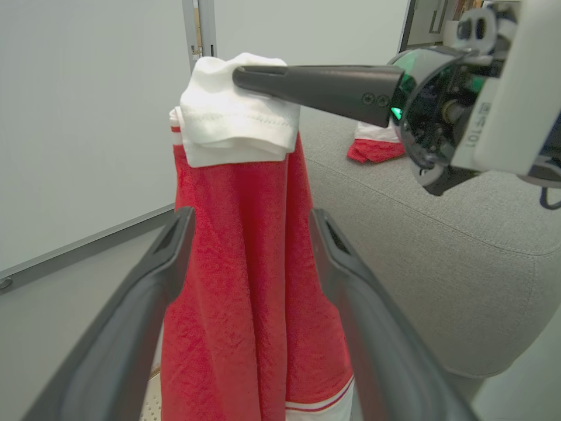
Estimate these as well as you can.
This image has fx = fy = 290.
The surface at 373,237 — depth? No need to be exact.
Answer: About 48 cm
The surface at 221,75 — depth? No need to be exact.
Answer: About 14 cm
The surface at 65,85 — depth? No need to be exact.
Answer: About 53 cm
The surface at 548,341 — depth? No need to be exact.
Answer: About 65 cm
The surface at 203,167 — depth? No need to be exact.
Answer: About 15 cm
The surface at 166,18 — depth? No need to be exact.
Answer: About 61 cm
